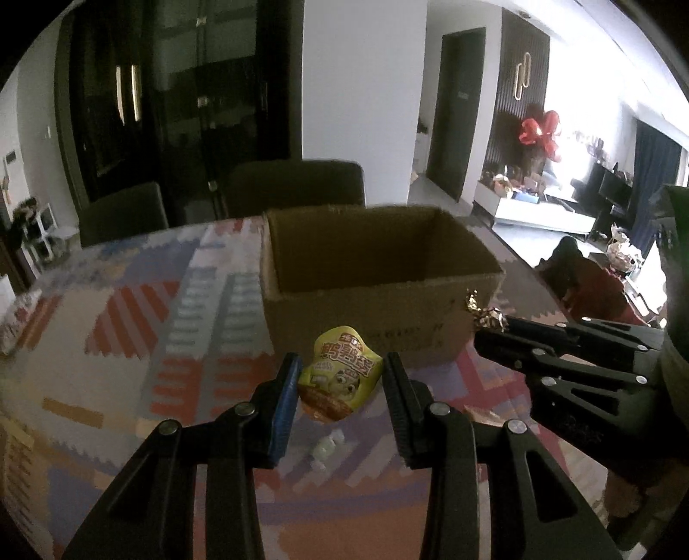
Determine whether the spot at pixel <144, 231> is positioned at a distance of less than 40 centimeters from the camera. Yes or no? no
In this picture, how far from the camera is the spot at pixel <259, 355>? 32.7 centimeters
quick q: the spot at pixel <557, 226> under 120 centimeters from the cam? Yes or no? no
